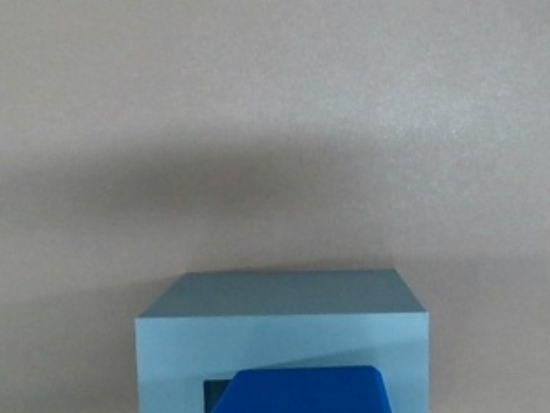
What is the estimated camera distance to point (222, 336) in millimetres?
213

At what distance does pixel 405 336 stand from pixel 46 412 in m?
0.172

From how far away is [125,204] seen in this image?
29.0 centimetres

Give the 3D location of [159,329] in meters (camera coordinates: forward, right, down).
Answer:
(0.214, -0.036, 0.038)

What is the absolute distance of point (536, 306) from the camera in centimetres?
28.5

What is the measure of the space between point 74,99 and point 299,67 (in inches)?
3.66

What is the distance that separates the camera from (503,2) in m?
0.276

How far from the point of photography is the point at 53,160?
0.290 m

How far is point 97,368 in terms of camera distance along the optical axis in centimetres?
29.6

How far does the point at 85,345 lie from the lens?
0.969ft

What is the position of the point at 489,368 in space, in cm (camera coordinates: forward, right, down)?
(28.8, 9.4, 7.1)

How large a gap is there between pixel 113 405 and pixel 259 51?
0.163 m

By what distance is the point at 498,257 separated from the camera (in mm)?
284

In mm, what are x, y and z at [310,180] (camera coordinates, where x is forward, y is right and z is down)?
(285, 15, -11)

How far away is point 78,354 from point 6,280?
43 millimetres

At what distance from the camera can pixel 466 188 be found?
0.927 ft

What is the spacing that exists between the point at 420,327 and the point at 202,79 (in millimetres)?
140

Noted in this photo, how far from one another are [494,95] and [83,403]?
0.719ft
